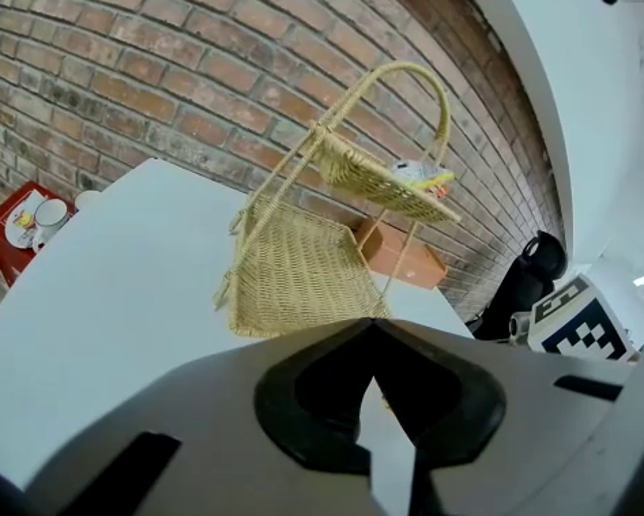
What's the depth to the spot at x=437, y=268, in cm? 50.7 cm
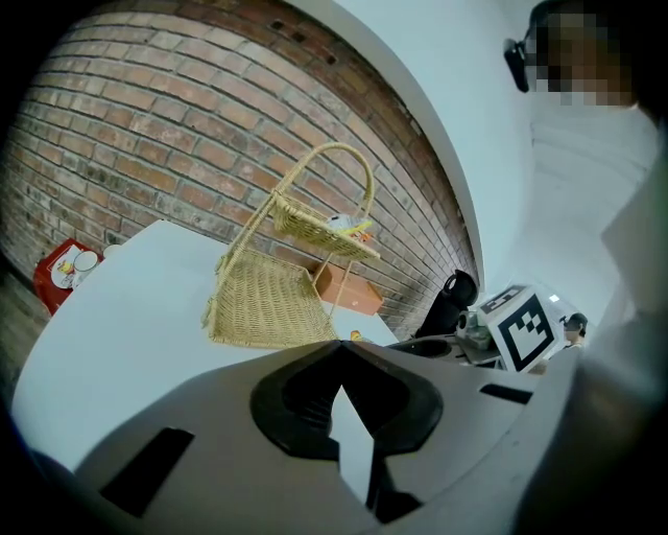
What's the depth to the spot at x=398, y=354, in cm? 8.0 cm
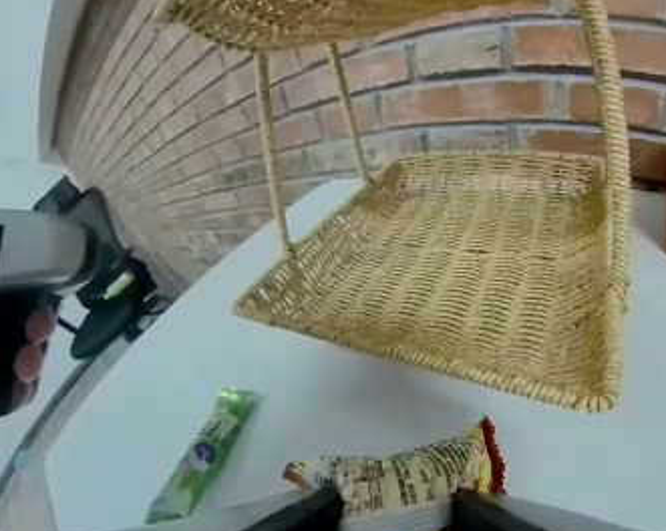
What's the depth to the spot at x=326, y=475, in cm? 9.4 cm
